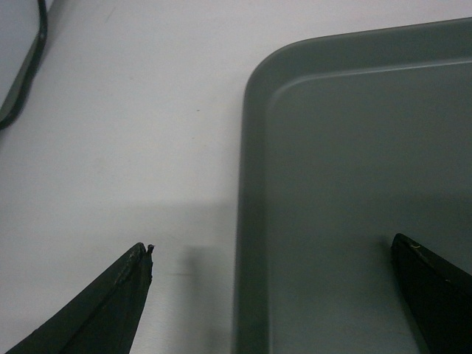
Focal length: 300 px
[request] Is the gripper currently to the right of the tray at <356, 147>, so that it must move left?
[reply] no
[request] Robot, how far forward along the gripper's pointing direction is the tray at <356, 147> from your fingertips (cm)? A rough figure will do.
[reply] 4 cm.
